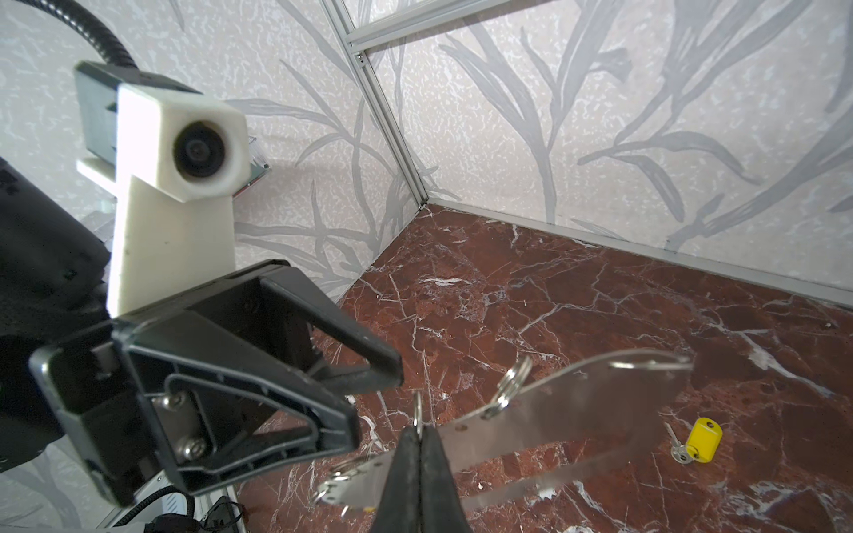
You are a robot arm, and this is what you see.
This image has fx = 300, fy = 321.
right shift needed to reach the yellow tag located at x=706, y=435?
yes
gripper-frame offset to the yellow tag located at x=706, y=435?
right by 12.8in, down by 8.5in, forward by 6.0in
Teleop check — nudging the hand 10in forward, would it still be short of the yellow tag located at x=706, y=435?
no
